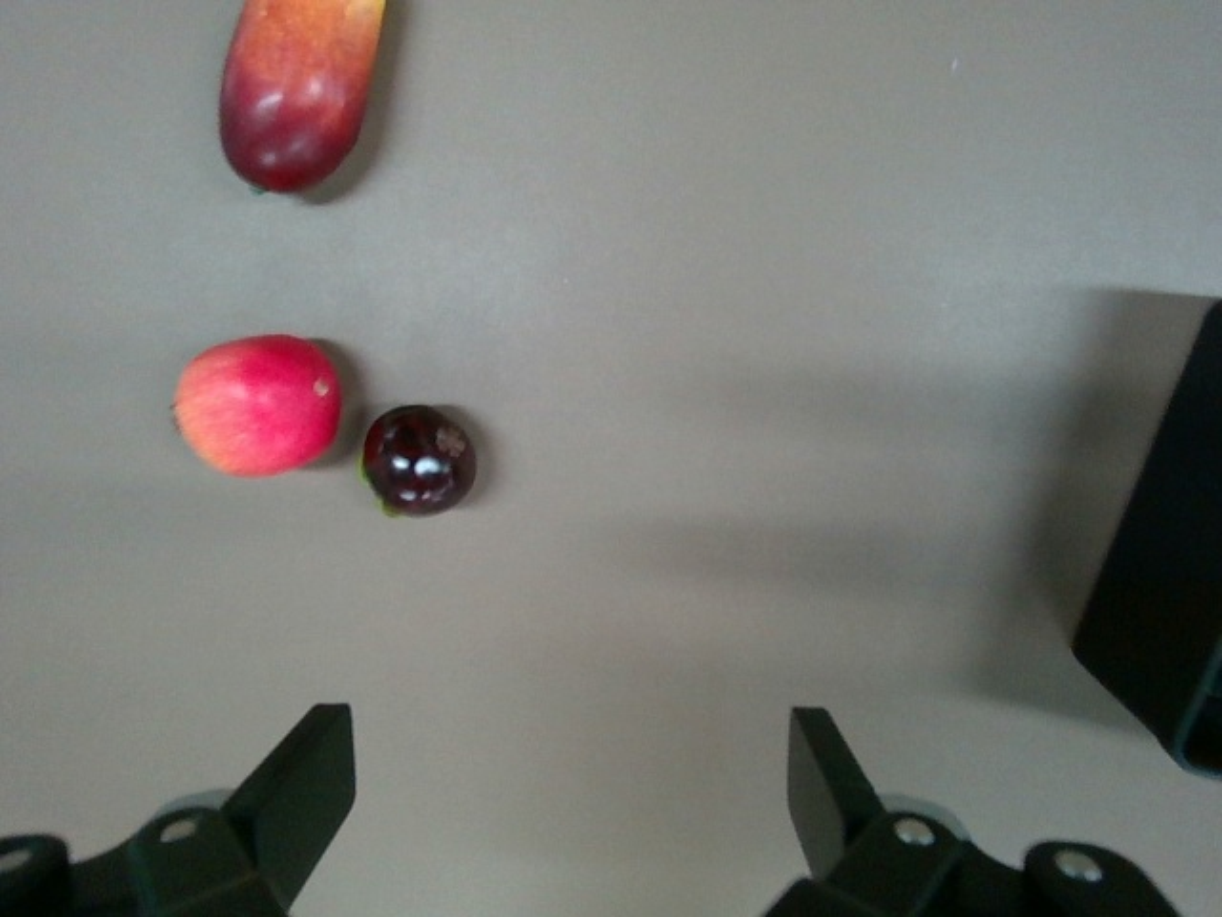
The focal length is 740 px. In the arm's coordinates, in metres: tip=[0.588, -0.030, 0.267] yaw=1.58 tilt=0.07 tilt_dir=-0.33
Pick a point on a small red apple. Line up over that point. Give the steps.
Small red apple: at (256, 402)
Spot straight below the gripper: (610, 502)
Gap right in the picture: about -0.170 m
Gap up in the picture: about 0.067 m
Picture right, in the arm's axes = (cos(yaw), sin(yaw)) = (cos(1.58), sin(1.58)) = (-0.009, 1.000)
Picture up, in the arm's axes = (-sin(yaw), cos(yaw)) = (-1.000, -0.009)
Move = gap right * picture right + gap up * picture up = -0.170 * (-0.009, 1.000) + 0.067 * (-1.000, -0.009) = (-0.065, -0.171) m
Goal = tip + move = (0.588, -0.030) + (-0.065, -0.171) = (0.523, -0.201) m
Distance to move = sqrt((-0.065)^2 + (-0.171)^2) = 0.183 m
Lined up before the move (within 0.02 m)? 0.183 >= 0.02, so no
